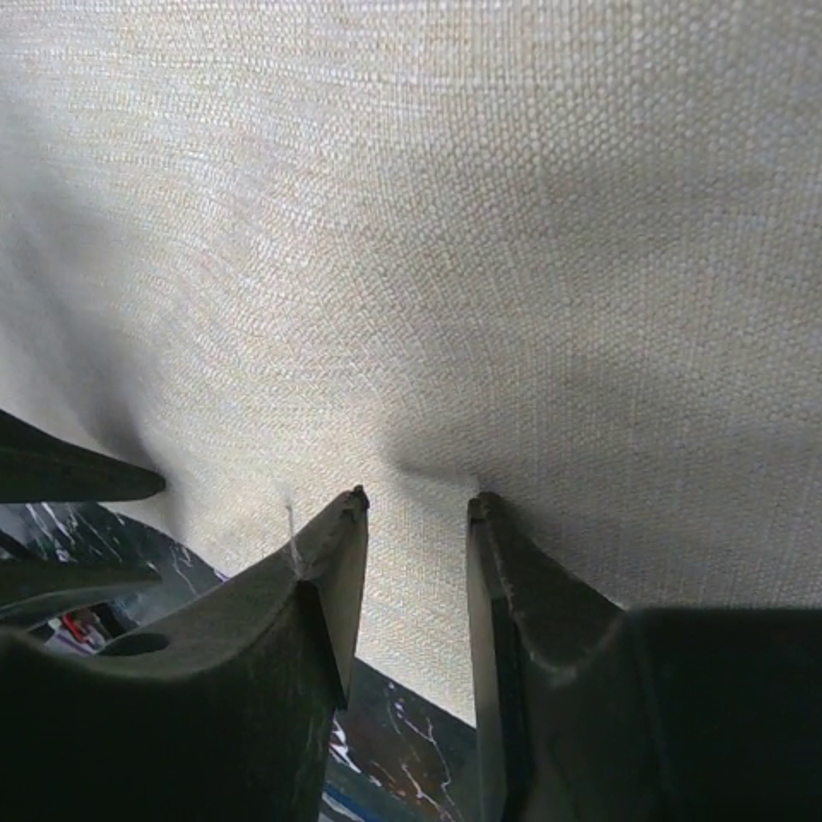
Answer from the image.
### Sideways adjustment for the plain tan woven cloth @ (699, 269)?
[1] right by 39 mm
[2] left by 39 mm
[1]

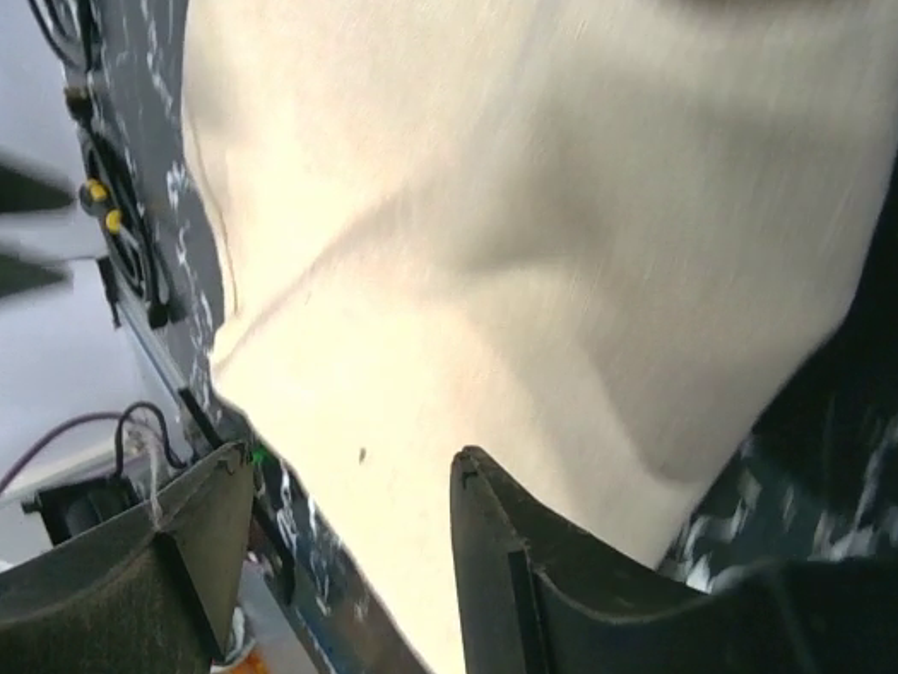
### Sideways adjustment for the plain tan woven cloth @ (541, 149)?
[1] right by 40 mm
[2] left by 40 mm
[1]

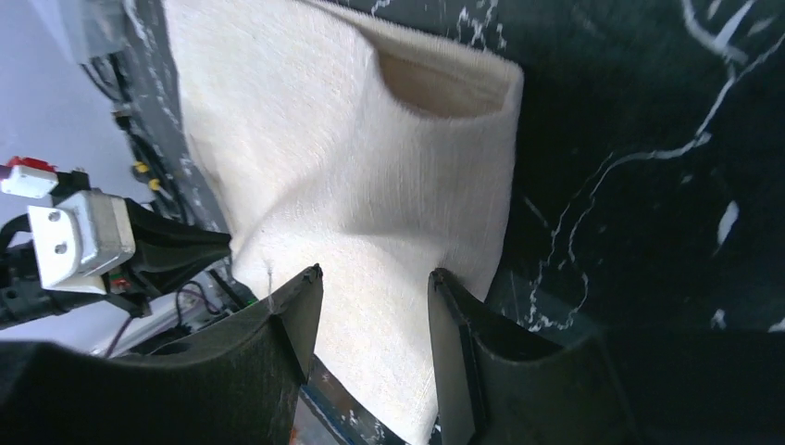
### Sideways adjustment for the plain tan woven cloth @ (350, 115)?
left by 8 mm

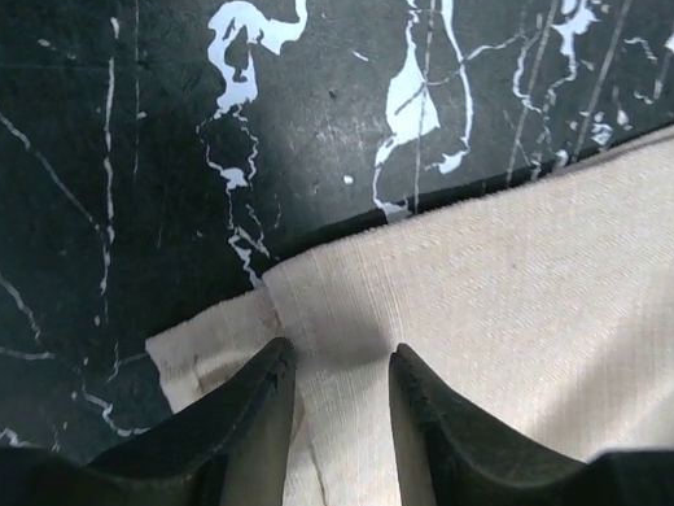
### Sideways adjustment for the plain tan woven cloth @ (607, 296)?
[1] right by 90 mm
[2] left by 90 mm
[1]

